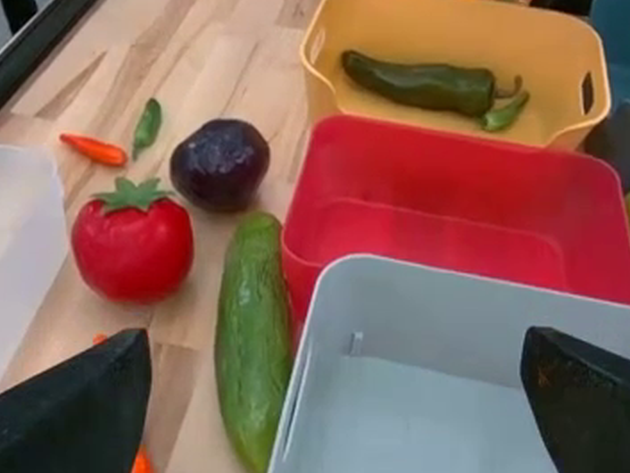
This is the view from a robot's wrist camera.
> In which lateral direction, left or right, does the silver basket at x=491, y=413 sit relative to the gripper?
Right
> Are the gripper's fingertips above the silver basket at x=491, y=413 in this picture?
Yes
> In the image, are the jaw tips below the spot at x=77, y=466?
No
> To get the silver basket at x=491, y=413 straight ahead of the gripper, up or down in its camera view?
Down
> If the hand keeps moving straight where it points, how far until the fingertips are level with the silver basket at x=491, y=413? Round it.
About 17 cm
